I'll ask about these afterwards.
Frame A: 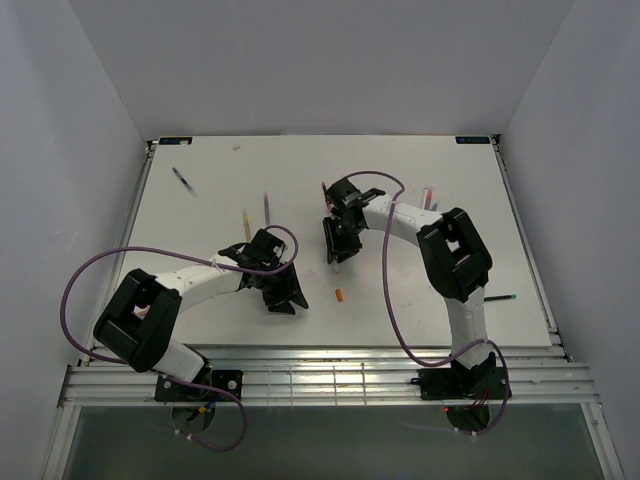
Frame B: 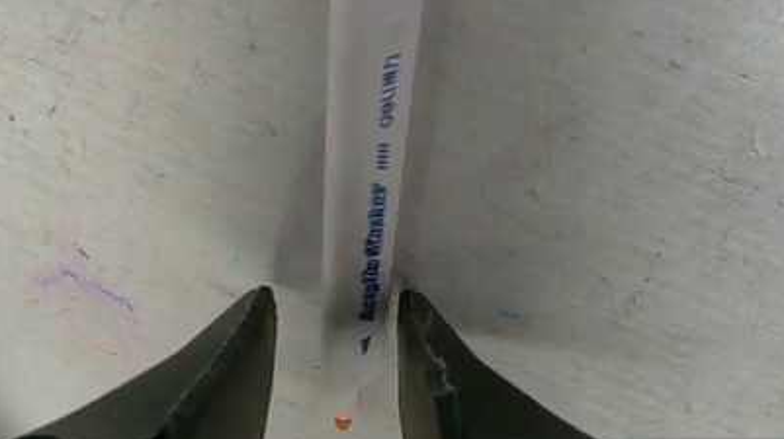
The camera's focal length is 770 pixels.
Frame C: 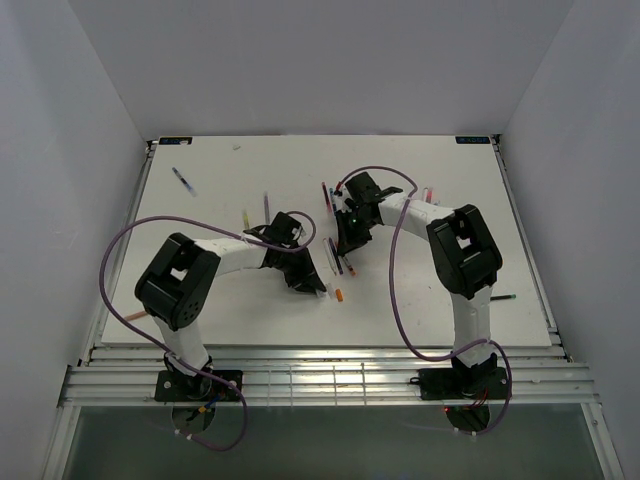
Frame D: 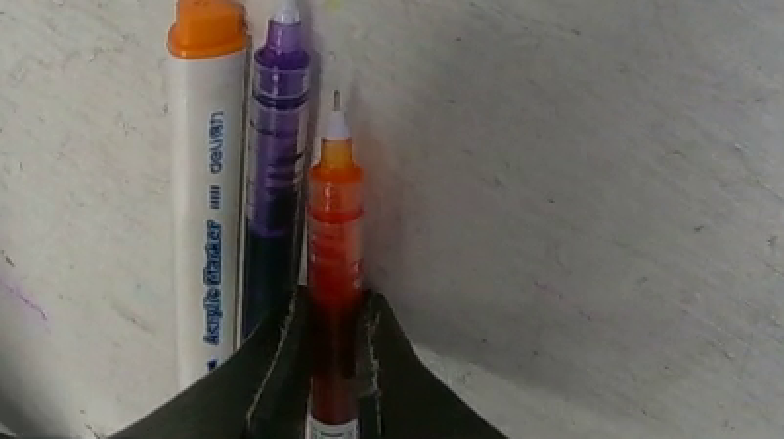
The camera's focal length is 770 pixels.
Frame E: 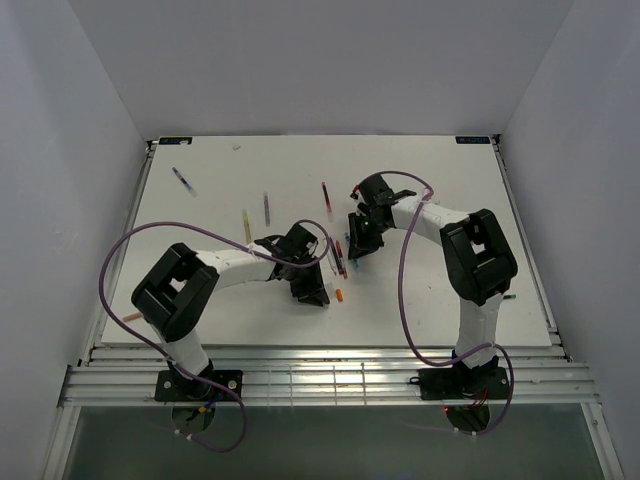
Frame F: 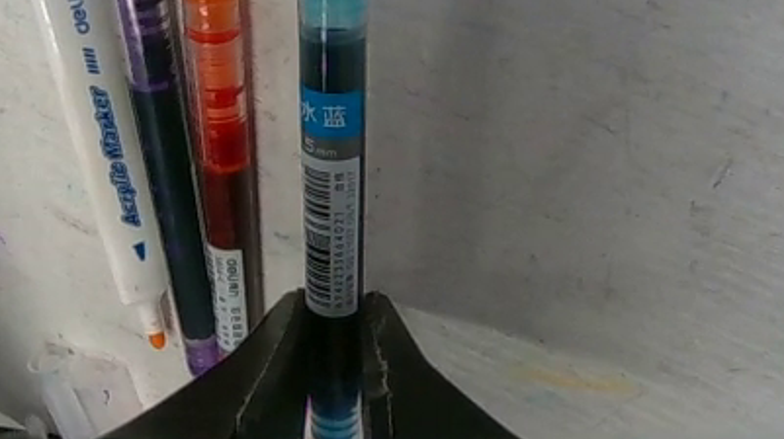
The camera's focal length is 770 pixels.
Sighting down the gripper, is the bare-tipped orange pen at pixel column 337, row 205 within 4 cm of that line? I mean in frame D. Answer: Yes.
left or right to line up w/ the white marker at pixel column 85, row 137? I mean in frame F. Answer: left
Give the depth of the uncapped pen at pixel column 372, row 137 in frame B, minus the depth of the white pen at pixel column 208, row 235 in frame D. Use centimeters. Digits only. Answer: -3.0
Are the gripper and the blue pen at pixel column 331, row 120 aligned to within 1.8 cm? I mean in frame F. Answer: No.
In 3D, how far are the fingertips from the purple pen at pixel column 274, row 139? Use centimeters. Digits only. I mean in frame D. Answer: 3.9
